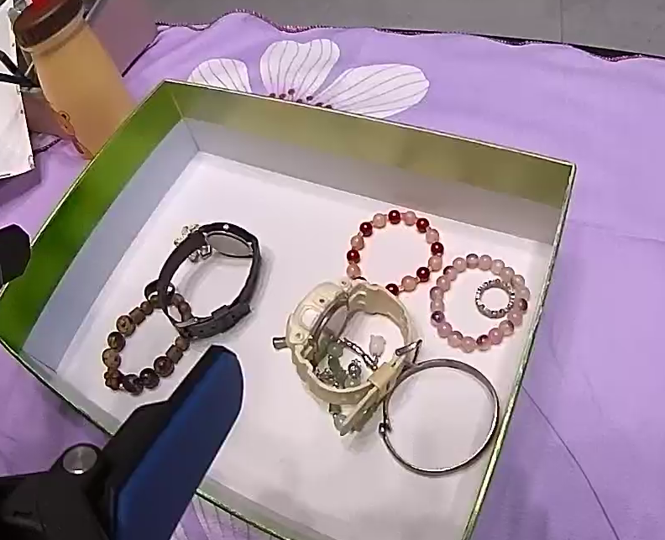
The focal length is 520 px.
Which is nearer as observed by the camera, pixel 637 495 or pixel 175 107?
pixel 637 495

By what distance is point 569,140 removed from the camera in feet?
1.081

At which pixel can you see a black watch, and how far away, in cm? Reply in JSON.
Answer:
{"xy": [219, 280], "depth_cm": 32.6}

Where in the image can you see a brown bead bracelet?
(145, 348)

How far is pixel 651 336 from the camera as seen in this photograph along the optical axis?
24.7 cm

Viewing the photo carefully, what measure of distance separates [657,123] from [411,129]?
0.697ft

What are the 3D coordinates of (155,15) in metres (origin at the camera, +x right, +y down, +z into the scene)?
(-0.612, -0.773, 1.456)

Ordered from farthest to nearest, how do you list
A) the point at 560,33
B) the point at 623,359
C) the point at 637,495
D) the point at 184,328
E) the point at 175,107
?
1. the point at 560,33
2. the point at 175,107
3. the point at 184,328
4. the point at 623,359
5. the point at 637,495

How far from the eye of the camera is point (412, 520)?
0.755 ft

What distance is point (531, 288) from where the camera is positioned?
0.277 meters

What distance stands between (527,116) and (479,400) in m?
0.217

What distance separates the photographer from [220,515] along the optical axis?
9.92 inches

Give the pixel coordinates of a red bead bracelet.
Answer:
[396,254]

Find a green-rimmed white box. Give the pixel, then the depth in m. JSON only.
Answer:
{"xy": [71, 200], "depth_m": 0.295}

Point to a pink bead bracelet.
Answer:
[479,301]

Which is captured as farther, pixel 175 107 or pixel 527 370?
pixel 175 107

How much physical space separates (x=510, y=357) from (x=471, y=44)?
284mm

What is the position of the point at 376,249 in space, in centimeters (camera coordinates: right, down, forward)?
(2.7, -1.3, 31.3)

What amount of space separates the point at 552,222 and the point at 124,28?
449 mm

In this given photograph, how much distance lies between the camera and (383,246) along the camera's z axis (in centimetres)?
31.3

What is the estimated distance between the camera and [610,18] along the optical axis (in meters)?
1.068

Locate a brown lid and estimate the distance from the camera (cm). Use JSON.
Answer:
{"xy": [49, 18], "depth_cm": 31.1}

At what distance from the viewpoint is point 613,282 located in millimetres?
268
